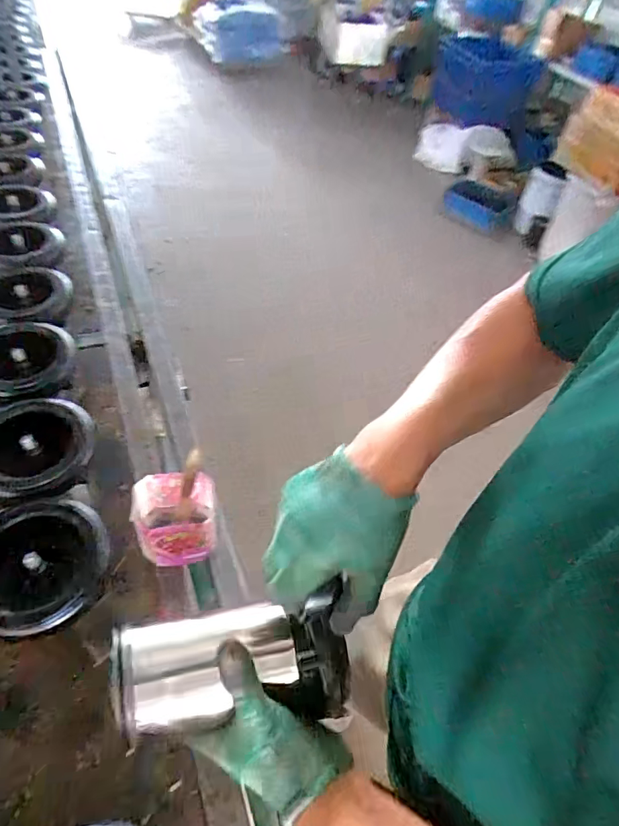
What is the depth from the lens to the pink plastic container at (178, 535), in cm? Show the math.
Edge pixels: (172, 472), (172, 566)
Actual size across the line of sight ~ 11.2 cm
Size in the image = 566 - 472 = 94 px
Focal length ~ 480 px
Distance from the camera = focal length * actual size / size in the image = 480 * 11.2 / 94 = 57.2 cm
